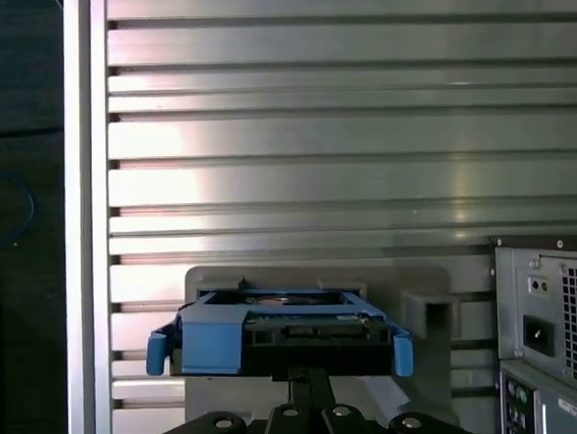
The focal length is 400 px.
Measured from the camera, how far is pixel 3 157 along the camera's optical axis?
1.15m

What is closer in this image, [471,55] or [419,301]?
[419,301]

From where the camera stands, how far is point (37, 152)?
1.15 metres

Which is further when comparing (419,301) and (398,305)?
(398,305)

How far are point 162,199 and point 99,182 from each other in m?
0.06

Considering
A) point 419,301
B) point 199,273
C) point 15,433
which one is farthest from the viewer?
point 15,433

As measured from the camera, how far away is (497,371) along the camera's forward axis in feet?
1.09

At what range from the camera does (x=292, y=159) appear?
0.34 meters

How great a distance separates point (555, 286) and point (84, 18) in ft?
1.40

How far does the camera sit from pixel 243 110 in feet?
1.12

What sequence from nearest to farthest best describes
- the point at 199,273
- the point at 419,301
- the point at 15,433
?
1. the point at 419,301
2. the point at 199,273
3. the point at 15,433

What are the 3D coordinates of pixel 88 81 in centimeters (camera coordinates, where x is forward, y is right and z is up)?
(34.0, -17.0, 11.5)

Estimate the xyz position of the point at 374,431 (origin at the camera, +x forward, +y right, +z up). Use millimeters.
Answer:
(108, 23, -58)

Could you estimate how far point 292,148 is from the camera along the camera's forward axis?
34.0 centimetres

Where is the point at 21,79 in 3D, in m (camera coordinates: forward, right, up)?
(1.162, -0.777, 0.401)

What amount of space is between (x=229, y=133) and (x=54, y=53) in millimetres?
1118

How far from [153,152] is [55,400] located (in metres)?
1.10

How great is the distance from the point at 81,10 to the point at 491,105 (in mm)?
360

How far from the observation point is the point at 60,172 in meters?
1.14

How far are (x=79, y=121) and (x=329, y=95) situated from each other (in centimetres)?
21.2

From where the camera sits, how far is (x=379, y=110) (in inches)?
13.49

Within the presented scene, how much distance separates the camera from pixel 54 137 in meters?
1.15

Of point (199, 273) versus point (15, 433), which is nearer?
point (199, 273)
